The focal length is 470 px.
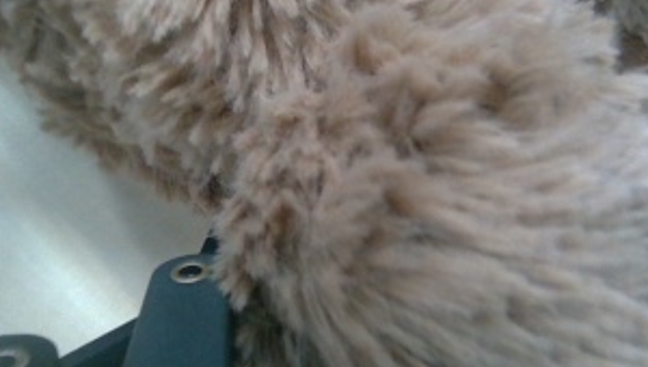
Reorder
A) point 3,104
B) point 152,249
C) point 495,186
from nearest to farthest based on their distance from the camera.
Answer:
point 495,186, point 152,249, point 3,104

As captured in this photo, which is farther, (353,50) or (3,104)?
(3,104)

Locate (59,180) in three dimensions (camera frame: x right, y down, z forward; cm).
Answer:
(-8.7, -0.1, 15.3)

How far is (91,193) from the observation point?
5.85 inches

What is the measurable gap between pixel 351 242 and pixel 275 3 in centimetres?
3.9

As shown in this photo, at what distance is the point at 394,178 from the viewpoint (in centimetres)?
6.3

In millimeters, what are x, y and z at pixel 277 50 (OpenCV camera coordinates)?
(-7, -21, 73)

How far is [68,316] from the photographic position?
125 mm

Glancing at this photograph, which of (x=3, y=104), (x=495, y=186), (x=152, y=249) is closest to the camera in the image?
(x=495, y=186)

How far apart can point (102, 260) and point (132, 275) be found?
1.1 centimetres

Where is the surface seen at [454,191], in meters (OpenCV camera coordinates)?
(0.017, 0.001, 0.061)

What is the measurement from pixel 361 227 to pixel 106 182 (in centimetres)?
11.6

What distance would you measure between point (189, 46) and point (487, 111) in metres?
0.047

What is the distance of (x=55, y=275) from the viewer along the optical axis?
133mm

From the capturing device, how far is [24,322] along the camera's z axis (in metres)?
0.125

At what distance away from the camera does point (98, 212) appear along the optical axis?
0.472ft

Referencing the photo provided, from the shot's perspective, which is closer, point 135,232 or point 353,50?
point 353,50

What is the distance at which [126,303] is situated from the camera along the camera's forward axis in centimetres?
12.5

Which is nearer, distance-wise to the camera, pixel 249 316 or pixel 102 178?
pixel 249 316

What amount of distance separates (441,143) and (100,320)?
0.333 ft

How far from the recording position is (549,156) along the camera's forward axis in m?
0.063

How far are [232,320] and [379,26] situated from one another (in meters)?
0.049

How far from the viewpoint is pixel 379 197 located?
6.3 cm
